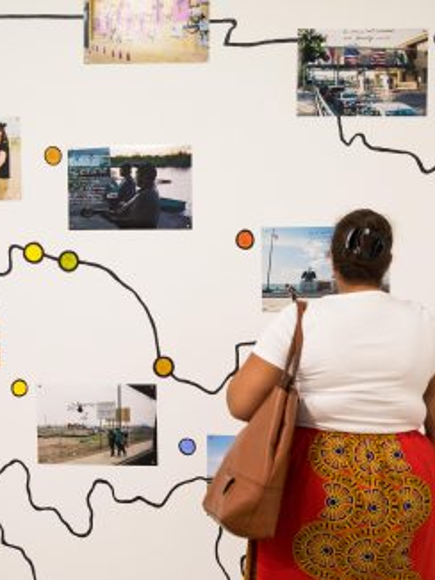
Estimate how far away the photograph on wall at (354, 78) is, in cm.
158.8
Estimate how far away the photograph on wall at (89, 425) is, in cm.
168.6
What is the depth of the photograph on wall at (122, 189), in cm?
163.5
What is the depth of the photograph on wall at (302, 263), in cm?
162.4
